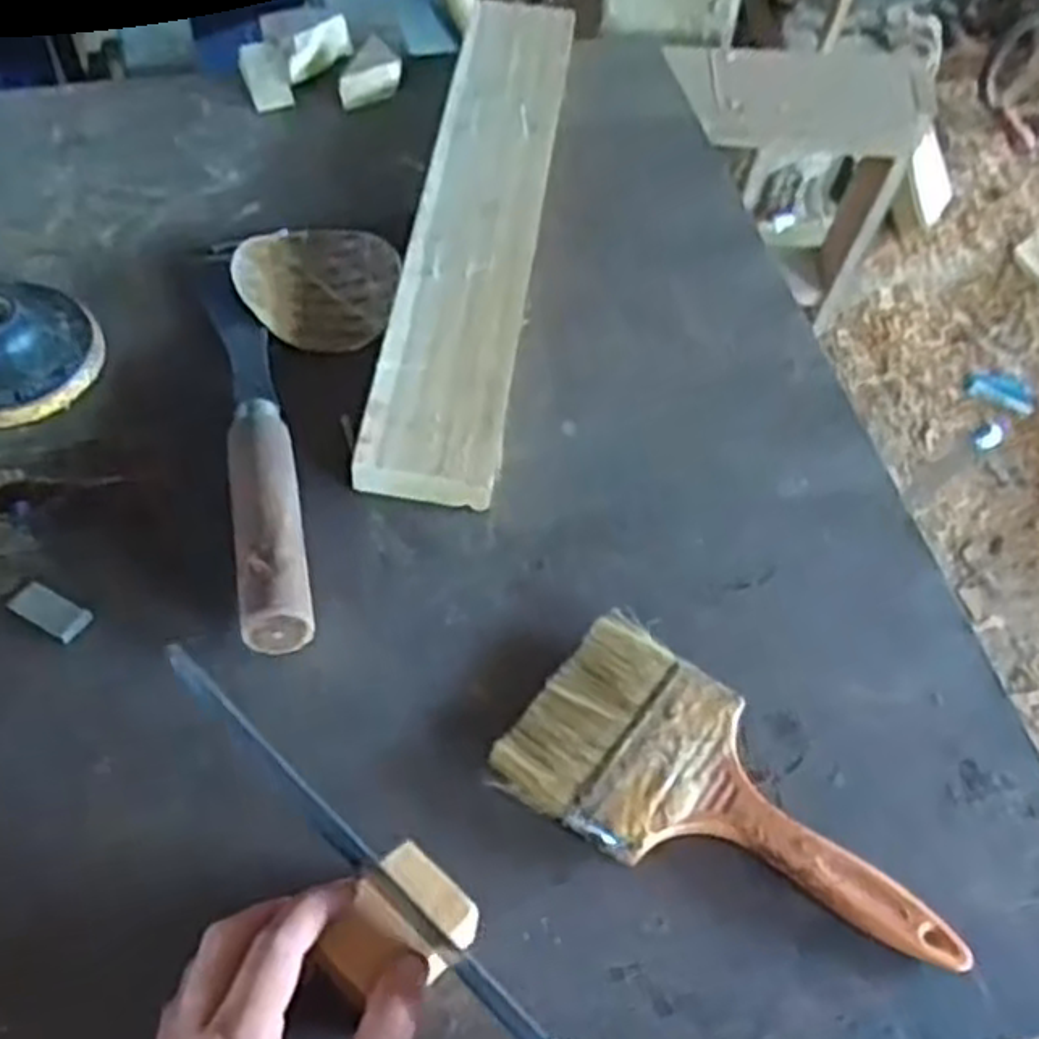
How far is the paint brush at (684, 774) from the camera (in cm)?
41.6
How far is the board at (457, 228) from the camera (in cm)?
57.8
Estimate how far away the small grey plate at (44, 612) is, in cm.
45.6
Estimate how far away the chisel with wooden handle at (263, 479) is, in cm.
49.5
